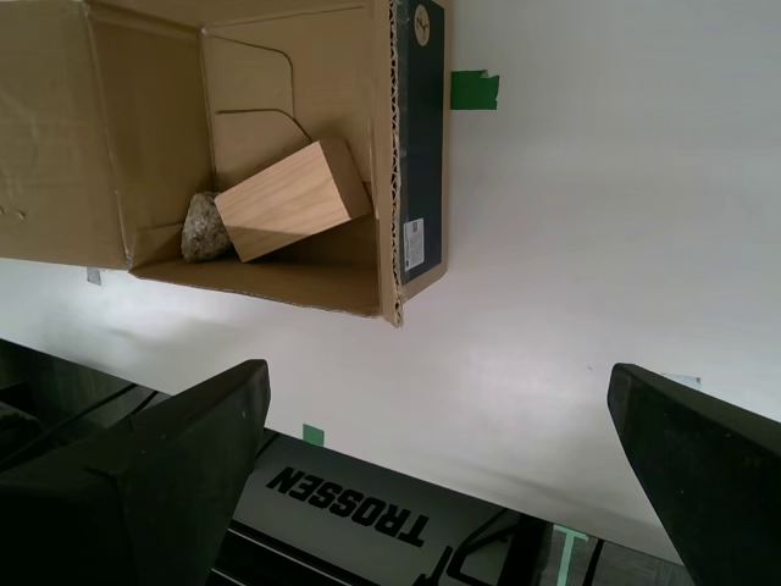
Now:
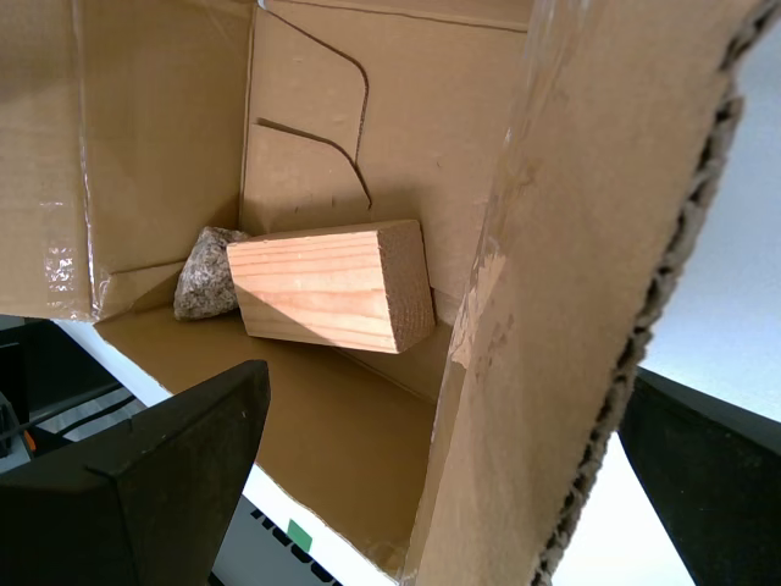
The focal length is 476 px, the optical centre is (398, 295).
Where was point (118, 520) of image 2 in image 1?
on the gripper
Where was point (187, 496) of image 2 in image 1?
on the gripper
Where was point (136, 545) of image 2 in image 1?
on the gripper
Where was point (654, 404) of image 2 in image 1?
on the gripper
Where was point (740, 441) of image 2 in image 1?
on the gripper
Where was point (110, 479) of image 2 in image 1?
on the gripper
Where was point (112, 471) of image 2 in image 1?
on the gripper
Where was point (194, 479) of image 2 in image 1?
on the gripper
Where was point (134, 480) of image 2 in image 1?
on the gripper
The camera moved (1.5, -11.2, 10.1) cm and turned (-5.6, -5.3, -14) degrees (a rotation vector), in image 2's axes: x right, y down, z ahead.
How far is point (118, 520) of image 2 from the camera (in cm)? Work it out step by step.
Same point in image 1: it moves with the camera, so can't triangulate
Estimated depth ≈ 5.8 cm
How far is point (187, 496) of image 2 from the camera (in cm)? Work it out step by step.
Same point in image 1: it moves with the camera, so can't triangulate
Estimated depth ≈ 7.3 cm
